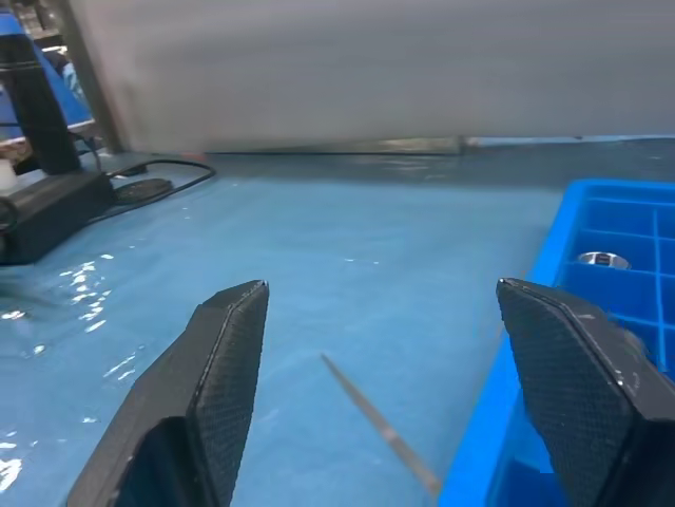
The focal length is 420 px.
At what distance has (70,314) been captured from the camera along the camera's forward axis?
0.377m

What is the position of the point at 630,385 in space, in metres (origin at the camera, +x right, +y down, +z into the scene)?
(0.045, 0.020, 0.062)

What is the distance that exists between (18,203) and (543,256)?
581 millimetres

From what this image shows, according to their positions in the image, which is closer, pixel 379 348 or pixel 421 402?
pixel 421 402

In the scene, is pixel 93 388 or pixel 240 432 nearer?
pixel 240 432

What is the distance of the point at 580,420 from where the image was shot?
0.071 meters

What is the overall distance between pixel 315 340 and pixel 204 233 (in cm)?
27.3

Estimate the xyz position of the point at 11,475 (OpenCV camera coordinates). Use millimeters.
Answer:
(-180, 121, 226)

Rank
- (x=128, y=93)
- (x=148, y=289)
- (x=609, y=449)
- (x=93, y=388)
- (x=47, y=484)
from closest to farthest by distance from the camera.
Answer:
(x=609, y=449) < (x=47, y=484) < (x=93, y=388) < (x=148, y=289) < (x=128, y=93)

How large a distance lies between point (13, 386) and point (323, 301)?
23.5cm

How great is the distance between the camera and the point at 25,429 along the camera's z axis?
0.255m

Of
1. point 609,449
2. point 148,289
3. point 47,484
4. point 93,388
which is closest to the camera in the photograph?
point 609,449

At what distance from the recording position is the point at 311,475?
20.2 cm

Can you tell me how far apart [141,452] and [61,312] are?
397mm

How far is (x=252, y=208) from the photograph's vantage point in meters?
0.565

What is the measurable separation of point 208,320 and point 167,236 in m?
0.480

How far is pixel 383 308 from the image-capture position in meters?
0.322

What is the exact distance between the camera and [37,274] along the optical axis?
462mm

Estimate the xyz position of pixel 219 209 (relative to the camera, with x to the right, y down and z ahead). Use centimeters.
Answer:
(-16.2, -6.6, 57.6)

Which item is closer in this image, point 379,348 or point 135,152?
point 379,348

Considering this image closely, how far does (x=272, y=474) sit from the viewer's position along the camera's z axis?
0.205 metres

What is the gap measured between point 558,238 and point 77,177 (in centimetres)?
61.6

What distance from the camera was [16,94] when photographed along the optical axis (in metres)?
0.576
